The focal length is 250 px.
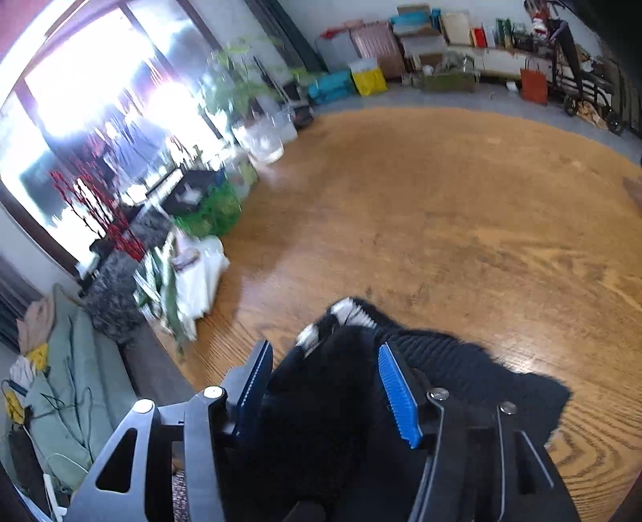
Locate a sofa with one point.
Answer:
(60,361)

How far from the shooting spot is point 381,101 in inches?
62.41

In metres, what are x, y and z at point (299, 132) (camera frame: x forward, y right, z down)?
(0.591, -0.064, -0.406)

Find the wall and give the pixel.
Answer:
[458, 5]

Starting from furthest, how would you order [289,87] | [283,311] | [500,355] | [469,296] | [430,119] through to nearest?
[289,87]
[430,119]
[283,311]
[469,296]
[500,355]

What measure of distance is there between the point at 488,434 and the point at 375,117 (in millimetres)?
639

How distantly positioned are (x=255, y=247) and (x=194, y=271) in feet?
0.301

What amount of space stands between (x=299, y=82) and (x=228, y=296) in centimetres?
277.3

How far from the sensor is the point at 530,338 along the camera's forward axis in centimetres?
14.4

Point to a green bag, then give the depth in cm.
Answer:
(209, 209), 35.0 cm

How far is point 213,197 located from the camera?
34.9 cm

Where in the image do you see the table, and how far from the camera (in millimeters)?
(441,200), 270 millimeters

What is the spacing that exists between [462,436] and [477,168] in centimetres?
35.9

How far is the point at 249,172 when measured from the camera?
451 millimetres

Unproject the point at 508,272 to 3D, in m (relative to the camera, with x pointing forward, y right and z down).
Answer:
(0.186, 0.178, -0.008)

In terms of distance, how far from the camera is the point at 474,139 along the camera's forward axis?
32.4cm

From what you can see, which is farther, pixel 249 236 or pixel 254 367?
pixel 249 236

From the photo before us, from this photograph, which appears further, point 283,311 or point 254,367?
point 283,311

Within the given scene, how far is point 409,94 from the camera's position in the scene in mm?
1540

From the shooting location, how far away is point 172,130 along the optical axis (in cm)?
170.3

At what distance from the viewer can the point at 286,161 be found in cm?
49.0
